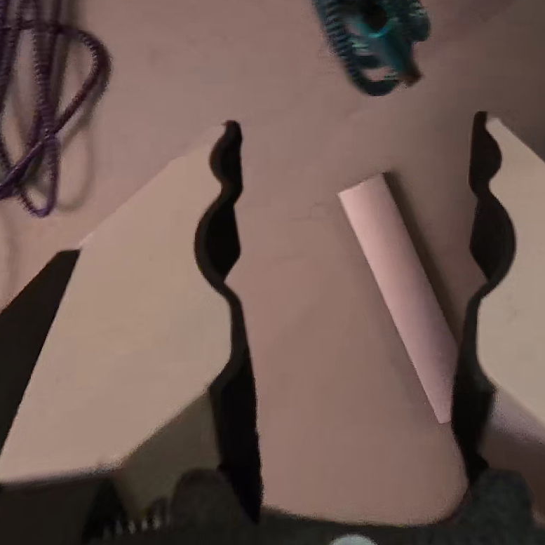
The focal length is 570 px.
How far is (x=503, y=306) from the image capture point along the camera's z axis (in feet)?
0.26

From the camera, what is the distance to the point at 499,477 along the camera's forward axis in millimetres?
61

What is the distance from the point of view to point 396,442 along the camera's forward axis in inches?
9.96

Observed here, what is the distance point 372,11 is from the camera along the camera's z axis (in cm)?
8.9

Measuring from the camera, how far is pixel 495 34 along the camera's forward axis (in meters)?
0.20

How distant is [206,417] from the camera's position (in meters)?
0.07

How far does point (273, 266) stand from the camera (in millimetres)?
251
